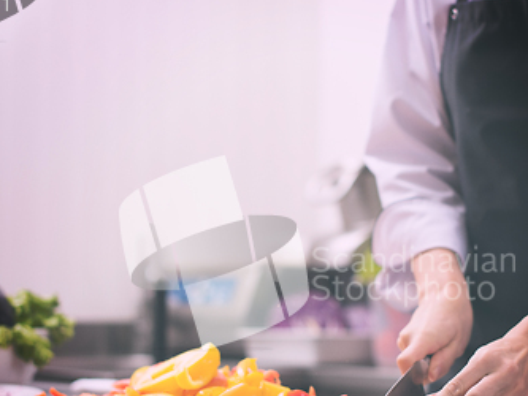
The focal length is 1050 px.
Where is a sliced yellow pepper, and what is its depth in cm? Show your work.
Location: (178, 371)
Edges: (132, 385), (219, 358)
Size in the image = sqrt((219 - 132)^2 + (385 - 358)^2) = 91 px
True size: about 8.4 cm
Distance from the camera = focal length * true size / size in the image = 1050 * 8.4 / 91 = 96.9 cm
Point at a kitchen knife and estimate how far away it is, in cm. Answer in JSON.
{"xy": [401, 393], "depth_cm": 92.1}
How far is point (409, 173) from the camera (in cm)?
121.7
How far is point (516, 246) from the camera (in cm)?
116.0
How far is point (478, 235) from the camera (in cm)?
119.2
